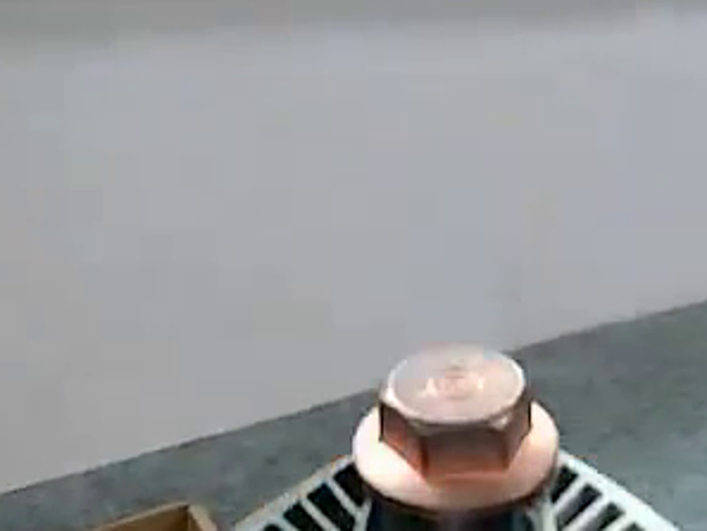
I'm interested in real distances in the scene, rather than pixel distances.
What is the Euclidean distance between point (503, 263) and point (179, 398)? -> 19.7 cm.
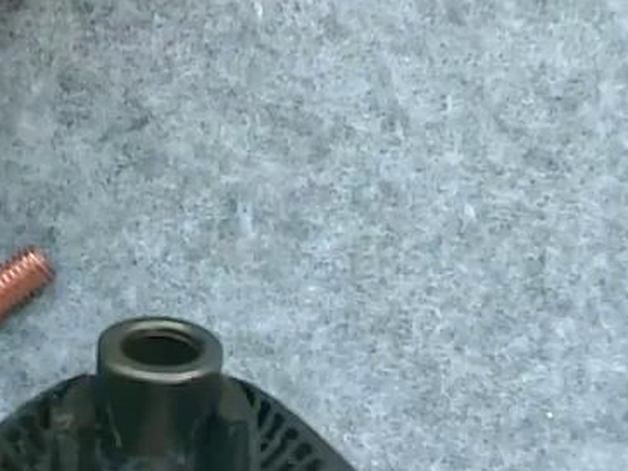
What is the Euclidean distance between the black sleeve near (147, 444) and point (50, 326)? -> 5.6 cm.
